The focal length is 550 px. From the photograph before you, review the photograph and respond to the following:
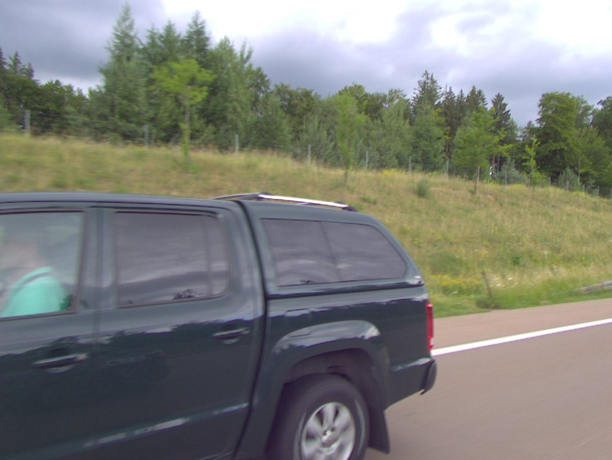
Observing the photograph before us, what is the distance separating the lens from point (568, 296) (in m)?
17.9

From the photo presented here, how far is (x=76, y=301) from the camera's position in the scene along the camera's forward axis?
2.48 meters

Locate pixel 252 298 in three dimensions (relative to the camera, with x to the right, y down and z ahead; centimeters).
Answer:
(-30, 37, 305)

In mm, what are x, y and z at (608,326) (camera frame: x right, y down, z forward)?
(6313, 1915, 11311)

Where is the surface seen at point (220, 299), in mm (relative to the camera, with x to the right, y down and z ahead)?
(-454, 360, 2960)

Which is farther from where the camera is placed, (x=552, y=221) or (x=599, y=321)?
(x=552, y=221)

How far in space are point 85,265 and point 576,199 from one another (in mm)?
56533

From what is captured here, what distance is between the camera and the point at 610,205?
56036 mm

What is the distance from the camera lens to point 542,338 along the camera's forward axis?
31.8 ft

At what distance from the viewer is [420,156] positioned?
1921 inches

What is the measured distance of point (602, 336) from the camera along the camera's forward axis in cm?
986

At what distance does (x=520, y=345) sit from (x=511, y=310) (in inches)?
227

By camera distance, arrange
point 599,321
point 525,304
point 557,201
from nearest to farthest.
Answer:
1. point 599,321
2. point 525,304
3. point 557,201

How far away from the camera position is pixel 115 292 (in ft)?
8.63

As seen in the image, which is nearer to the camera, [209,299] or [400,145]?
[209,299]

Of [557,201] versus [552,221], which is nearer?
[552,221]

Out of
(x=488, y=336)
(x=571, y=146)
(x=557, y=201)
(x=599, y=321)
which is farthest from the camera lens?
(x=571, y=146)

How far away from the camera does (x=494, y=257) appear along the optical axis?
25096 mm

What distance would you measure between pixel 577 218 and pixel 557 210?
178 centimetres

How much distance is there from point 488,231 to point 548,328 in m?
18.5

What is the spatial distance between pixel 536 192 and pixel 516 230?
59.3 ft

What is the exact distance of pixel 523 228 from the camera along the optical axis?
3254 cm

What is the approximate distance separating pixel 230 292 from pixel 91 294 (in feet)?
2.37
